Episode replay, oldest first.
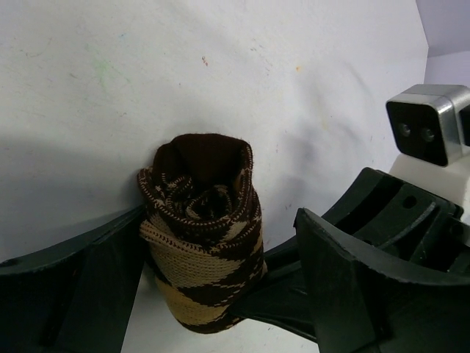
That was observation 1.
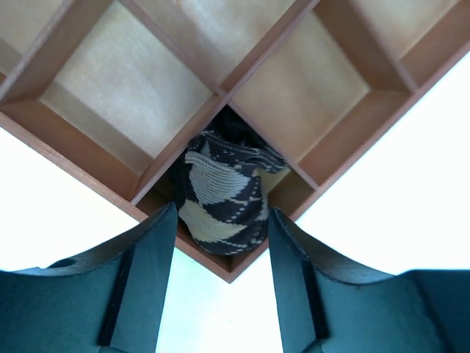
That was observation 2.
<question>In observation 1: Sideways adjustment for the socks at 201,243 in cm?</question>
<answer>left by 0.8 cm</answer>
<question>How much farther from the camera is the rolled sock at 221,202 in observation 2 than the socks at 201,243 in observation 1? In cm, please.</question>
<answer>4.0 cm</answer>
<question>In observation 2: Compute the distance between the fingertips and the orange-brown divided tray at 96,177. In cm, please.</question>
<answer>7.5 cm</answer>
